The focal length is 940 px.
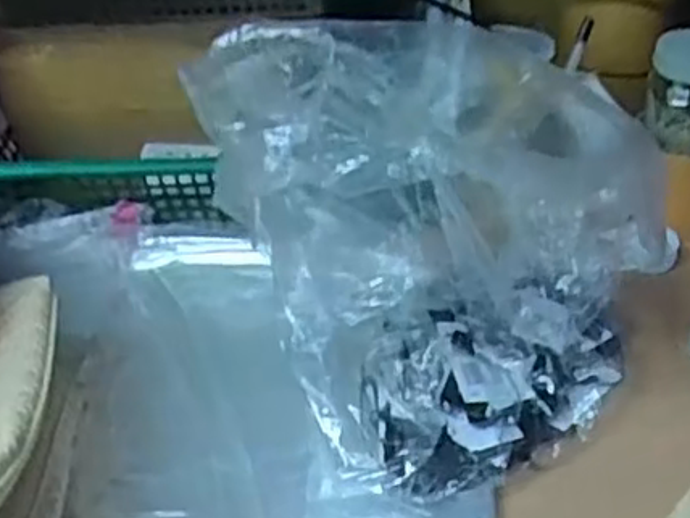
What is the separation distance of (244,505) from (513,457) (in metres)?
0.149

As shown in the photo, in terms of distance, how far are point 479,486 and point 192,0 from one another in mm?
373

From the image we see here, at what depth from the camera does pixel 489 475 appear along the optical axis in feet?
1.685

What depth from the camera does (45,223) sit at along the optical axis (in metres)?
0.711

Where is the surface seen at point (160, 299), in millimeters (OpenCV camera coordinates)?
(-113, 30, 651)

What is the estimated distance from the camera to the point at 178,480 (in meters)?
0.534

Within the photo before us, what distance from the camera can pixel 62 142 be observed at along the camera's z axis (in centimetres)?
75.0

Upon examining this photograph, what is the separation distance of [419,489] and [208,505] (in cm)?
11.2

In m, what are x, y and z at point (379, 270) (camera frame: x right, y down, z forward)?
(0.022, 0.008, 0.529)

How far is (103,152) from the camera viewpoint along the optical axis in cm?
75.2

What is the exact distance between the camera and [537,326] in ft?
1.829

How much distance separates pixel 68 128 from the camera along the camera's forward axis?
0.743 metres

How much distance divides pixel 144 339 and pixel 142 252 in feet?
0.264

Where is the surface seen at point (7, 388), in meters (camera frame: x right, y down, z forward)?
(-0.155, 0.065, 0.488)

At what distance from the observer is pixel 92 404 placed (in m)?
0.584

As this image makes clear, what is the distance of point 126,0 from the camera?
0.683 meters
